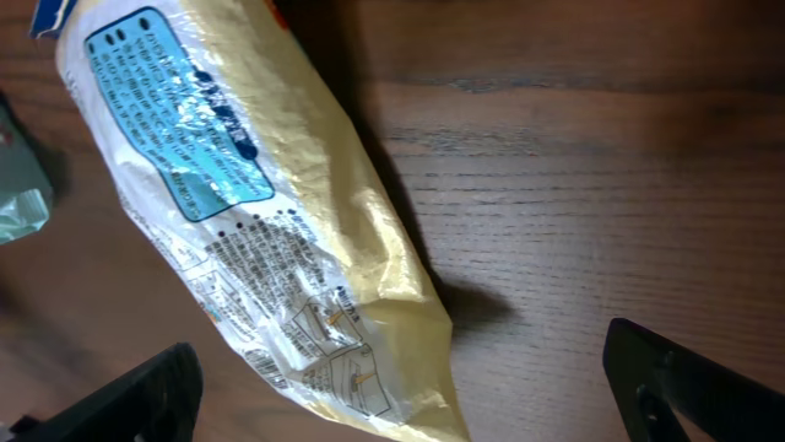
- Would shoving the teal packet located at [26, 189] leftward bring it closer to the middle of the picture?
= no
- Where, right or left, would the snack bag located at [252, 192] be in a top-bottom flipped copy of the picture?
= left
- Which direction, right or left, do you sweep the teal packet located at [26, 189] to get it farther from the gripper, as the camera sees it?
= left
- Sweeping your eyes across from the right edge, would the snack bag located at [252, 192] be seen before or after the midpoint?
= after
